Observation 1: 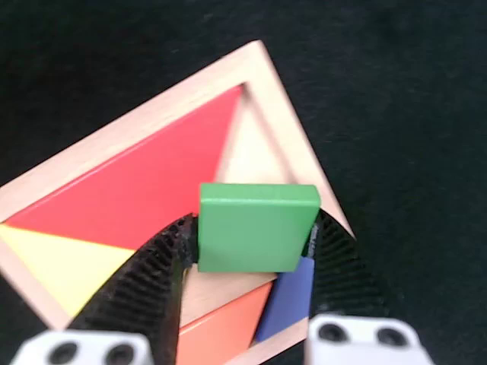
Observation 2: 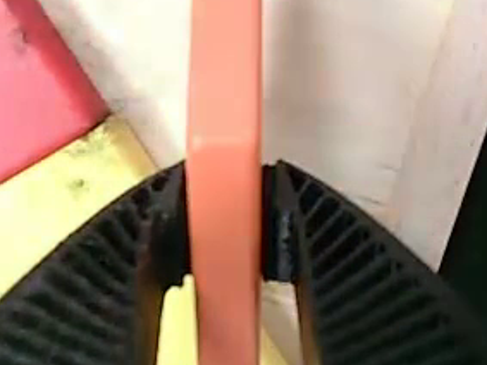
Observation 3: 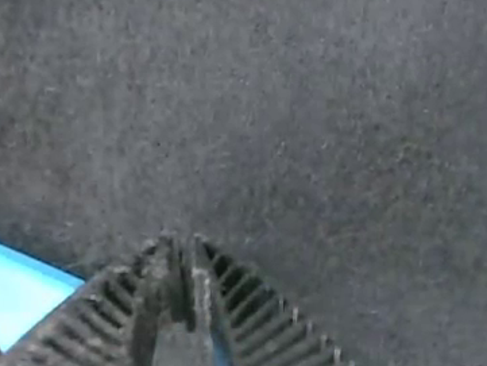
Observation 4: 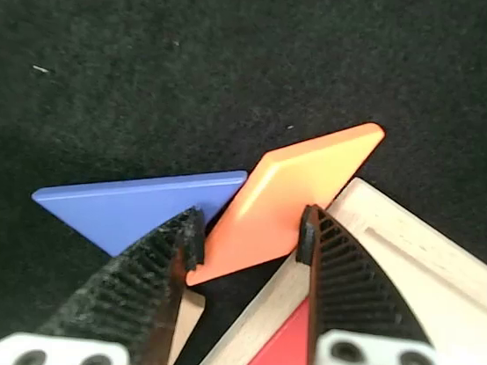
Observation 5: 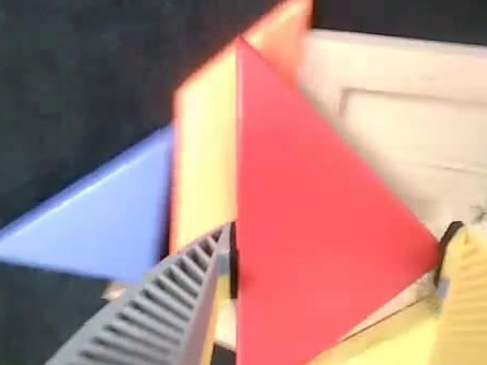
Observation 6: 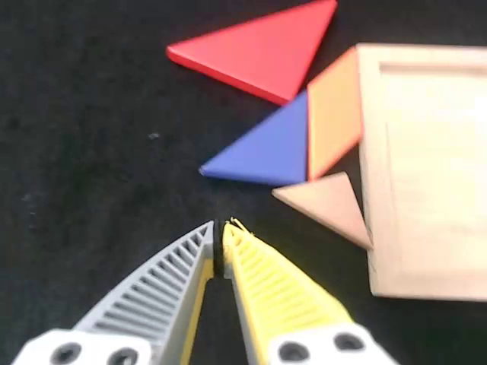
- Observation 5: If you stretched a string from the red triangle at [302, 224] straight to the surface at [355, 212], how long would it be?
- 1.3 cm
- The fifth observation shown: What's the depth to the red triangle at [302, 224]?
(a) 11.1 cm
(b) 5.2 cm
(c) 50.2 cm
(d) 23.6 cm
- a
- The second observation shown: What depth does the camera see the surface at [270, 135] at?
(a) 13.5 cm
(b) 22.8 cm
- a
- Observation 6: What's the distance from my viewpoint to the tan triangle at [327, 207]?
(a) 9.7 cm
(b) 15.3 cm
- b
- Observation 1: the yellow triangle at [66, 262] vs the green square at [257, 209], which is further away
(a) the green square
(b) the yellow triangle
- b
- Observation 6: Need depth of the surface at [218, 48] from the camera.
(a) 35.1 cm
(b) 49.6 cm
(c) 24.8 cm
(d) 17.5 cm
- d
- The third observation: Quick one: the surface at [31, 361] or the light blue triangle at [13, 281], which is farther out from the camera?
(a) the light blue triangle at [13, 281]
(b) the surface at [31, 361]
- a
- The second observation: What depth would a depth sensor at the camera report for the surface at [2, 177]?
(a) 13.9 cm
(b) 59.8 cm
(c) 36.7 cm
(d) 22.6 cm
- a
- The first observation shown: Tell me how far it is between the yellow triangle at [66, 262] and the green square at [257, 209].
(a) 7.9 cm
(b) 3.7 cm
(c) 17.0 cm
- a
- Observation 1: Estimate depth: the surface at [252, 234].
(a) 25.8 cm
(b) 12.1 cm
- b
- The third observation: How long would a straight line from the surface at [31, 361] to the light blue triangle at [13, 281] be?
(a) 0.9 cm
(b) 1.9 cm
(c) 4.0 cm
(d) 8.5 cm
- c
